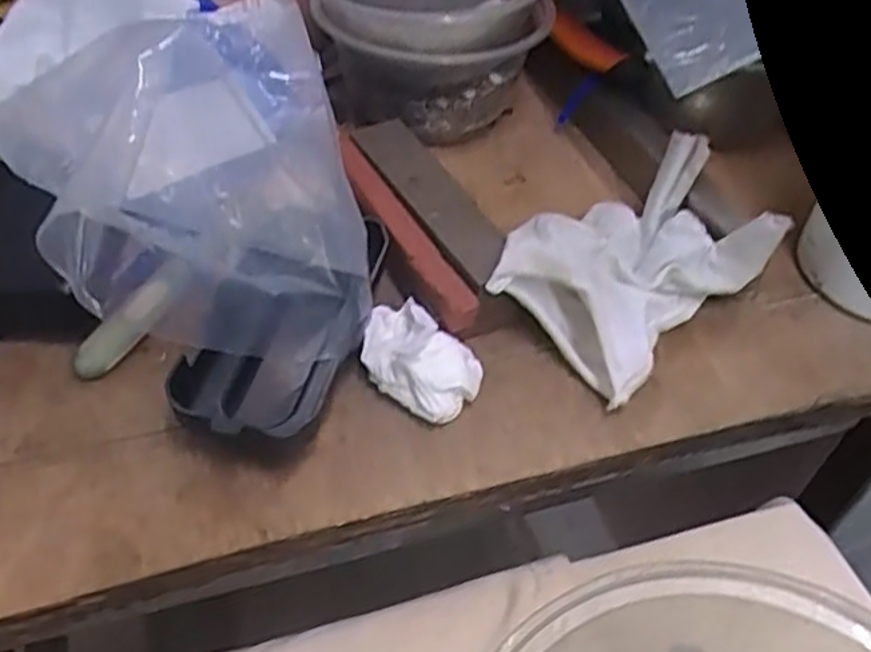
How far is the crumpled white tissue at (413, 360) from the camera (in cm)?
29.0
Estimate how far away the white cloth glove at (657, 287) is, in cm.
32.1
